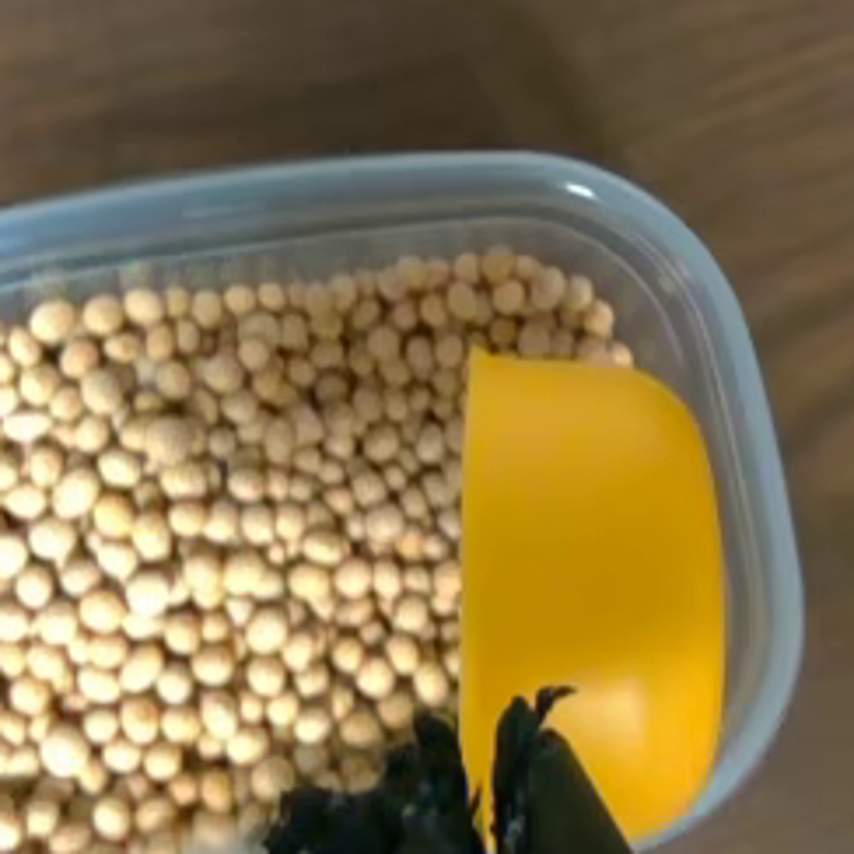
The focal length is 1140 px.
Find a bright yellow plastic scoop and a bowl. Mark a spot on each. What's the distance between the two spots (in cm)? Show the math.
Bright yellow plastic scoop: pixel (589, 502), depth ~ 12.9 cm
Bowl: pixel (302, 222), depth ~ 18.7 cm
Difference in the image plane ~ 5.8 cm
Depth difference = 18.7 - 12.9 = 5.8 cm
Total distance = sqrt(difference in the image plane**2 + depth difference**2) = sqrt(5.8**2 + 5.8**2) = 8.2 cm
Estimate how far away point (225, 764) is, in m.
0.19
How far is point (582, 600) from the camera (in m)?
0.12
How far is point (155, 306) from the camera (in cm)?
19.0
